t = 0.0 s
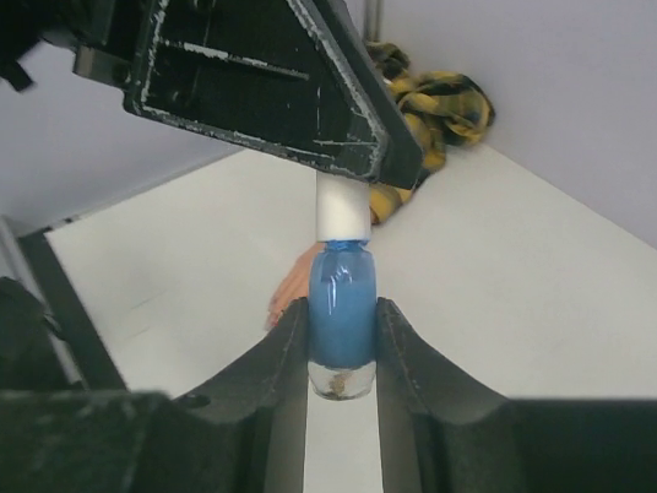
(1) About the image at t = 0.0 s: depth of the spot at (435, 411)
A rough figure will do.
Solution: Approximately 3 inches.
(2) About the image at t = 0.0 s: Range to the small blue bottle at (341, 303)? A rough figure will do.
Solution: Approximately 5 inches.
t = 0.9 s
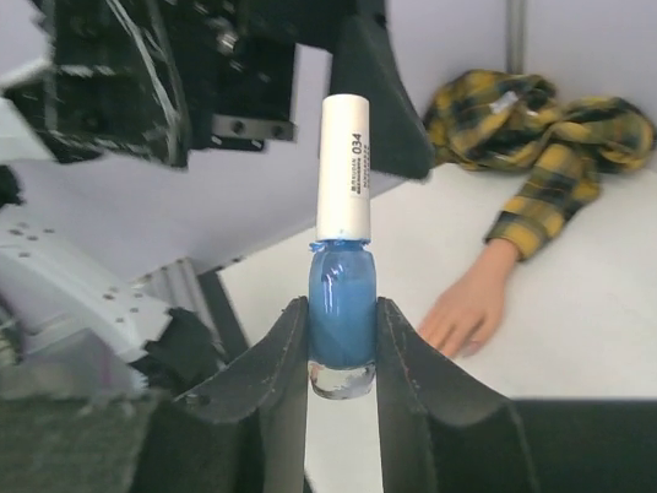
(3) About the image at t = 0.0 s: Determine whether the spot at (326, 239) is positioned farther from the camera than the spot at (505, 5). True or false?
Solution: False.
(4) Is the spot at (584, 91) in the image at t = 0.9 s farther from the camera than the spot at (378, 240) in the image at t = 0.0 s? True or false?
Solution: True.
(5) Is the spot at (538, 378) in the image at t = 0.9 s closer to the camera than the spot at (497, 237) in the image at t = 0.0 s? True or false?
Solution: True.
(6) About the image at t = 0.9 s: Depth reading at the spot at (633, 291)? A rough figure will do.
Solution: Approximately 24 inches.
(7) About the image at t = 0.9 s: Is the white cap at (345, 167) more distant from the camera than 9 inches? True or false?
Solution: False.
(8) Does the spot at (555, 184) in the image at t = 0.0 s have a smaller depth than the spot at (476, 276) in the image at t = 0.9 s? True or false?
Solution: False.
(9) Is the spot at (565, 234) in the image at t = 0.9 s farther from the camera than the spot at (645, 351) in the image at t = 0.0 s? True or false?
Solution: True.
